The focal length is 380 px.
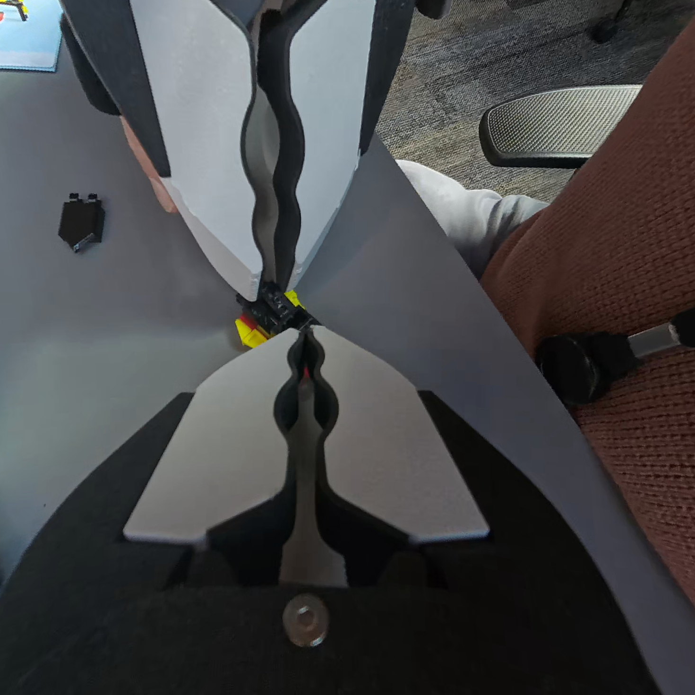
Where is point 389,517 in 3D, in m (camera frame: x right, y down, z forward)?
(0.007, 0.030, 0.066)

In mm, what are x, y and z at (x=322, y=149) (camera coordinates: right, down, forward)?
(-9, -63, 123)

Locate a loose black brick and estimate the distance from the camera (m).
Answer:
(80, 223), 0.158 m

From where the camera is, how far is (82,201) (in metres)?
0.16

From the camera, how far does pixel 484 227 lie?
341 millimetres

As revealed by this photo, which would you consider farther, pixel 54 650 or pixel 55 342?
pixel 55 342

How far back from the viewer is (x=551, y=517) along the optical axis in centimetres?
7.0

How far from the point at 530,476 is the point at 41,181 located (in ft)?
0.84

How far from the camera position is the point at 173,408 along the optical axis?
8.5cm

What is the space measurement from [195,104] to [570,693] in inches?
5.22

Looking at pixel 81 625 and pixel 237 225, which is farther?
pixel 237 225

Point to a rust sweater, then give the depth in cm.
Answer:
(666, 247), 14.9 cm

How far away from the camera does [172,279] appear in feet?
0.54

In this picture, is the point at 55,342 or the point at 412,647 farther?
the point at 55,342

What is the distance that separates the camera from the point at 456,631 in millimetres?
49

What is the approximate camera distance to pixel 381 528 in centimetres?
6.5

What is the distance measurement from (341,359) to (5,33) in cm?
25.9

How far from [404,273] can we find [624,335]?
0.294 feet

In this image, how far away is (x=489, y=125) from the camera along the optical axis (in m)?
0.40
